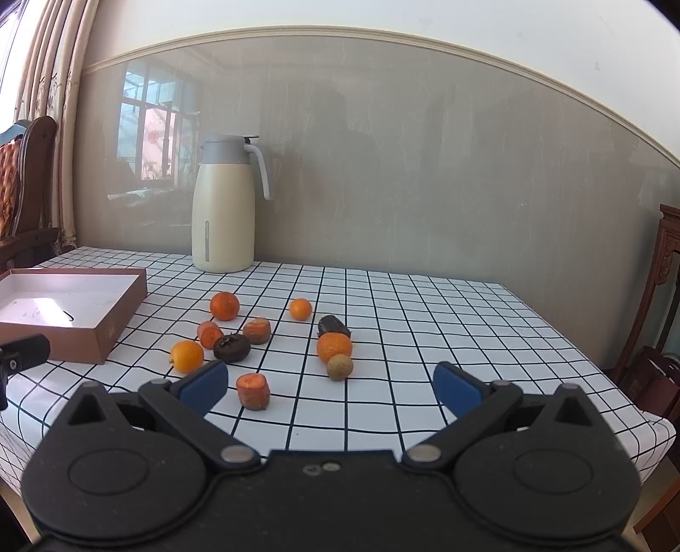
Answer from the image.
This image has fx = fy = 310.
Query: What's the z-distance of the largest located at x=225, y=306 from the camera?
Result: 406 mm
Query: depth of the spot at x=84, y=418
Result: 62 mm
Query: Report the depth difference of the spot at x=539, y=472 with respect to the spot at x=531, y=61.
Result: -480 mm
